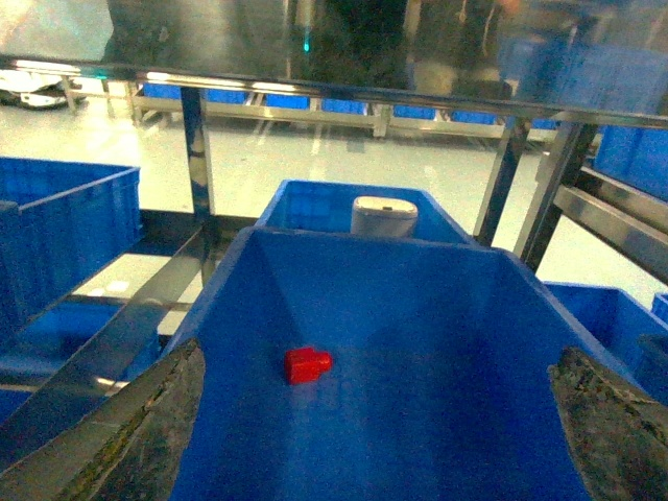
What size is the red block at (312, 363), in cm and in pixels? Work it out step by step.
Physical size ≈ 5.9 cm
Edge pixels: (285, 369), (331, 359)
Size in pixels = √((331 − 285)² + (369 − 359)²) = 47 px
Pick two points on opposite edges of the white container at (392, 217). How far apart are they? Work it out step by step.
Physical size ≈ 13.1 cm
Edge pixels: (352, 214), (416, 219)
Size in pixels = √((416 − 352)² + (219 − 214)²) = 64 px
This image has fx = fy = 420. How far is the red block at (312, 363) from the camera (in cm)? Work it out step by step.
Depth = focal length × physical size ÷ size in pixels = 420 × 5.9 ÷ 47 = 52.7 cm
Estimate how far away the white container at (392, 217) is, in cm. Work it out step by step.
Depth = focal length × physical size ÷ size in pixels = 420 × 13.1 ÷ 64 = 86.0 cm
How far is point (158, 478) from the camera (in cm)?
8.3
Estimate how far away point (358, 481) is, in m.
0.415
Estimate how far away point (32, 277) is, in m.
0.607
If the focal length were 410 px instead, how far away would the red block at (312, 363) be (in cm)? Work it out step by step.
Depth = focal length × physical size ÷ size in pixels = 410 × 5.9 ÷ 47 = 51.5 cm
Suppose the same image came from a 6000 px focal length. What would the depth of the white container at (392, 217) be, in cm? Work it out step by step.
Depth = focal length × physical size ÷ size in pixels = 6000 × 13.1 ÷ 64 = 1228.1 cm
